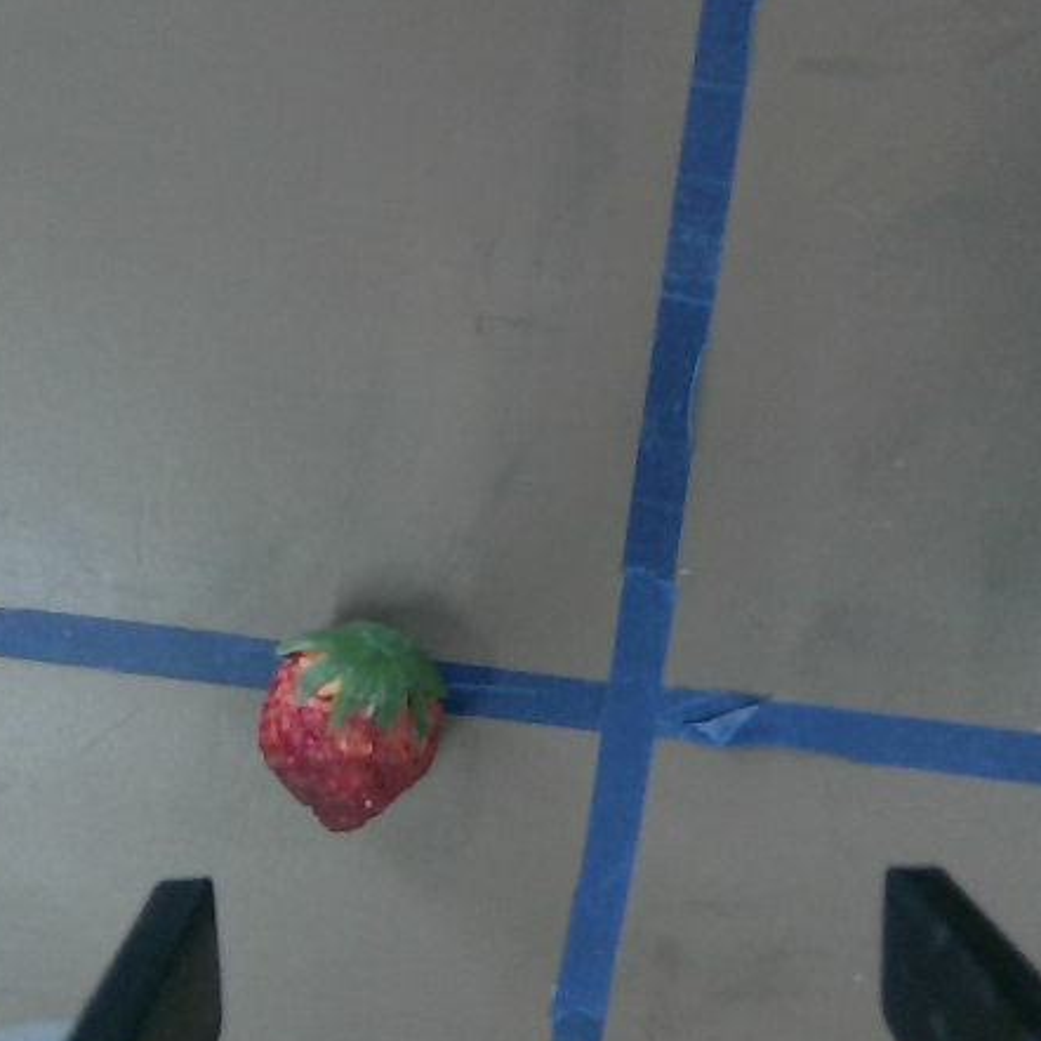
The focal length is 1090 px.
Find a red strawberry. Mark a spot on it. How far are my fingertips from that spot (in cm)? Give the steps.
Where the fingertips would meet: at (543, 898), depth ≈ 16.0 cm
Red strawberry: at (349, 726), depth ≈ 17.8 cm
Ahead = object depth - fingertip depth = 17.8 - 16.0 = 1.8 cm
Right of the fingertips ≈ -3.0 cm
Down from the fingertips ≈ -2.2 cm
Total distance = sqrt(ahead^2 + right^2 + down^2) = sqrt(1.8^2 + (-3.0)^2 + (-2.2)^2) = 4.1 cm
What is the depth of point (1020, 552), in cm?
20.1
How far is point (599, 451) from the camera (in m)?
0.199
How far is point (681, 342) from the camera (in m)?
0.196
